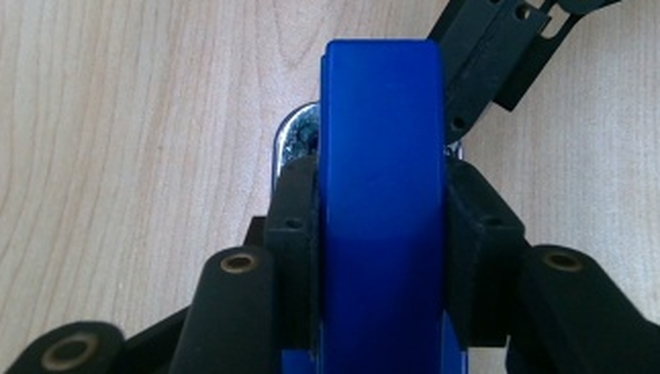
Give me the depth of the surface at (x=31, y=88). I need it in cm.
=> The camera is 15.0 cm from the surface at (x=31, y=88).
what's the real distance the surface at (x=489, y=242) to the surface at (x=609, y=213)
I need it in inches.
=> Roughly 3.8 in in a straight line.
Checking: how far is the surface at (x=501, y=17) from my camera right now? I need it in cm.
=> The depth is 8.9 cm.
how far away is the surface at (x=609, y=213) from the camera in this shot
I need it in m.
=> The depth is 0.137 m.
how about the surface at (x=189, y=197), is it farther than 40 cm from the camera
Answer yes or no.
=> No.
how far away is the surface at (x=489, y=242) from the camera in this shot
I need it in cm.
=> I'd say 6.4 cm.
